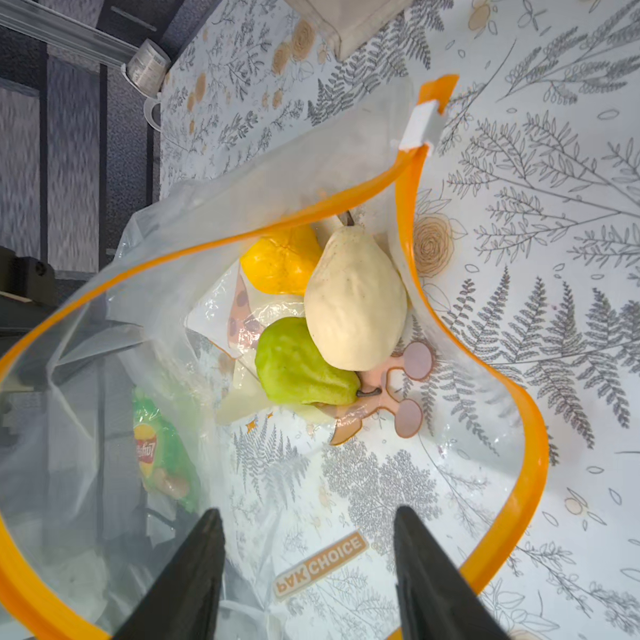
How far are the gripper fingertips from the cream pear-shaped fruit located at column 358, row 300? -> 0.145 meters.
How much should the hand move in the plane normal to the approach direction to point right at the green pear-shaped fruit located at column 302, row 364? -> 0.003 meters to the left, then 0.064 meters down.
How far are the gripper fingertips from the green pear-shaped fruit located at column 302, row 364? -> 0.185 meters.
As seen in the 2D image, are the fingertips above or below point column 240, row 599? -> Above.
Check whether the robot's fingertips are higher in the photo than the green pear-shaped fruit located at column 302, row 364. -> No.
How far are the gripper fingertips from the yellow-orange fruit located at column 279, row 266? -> 0.224 meters.
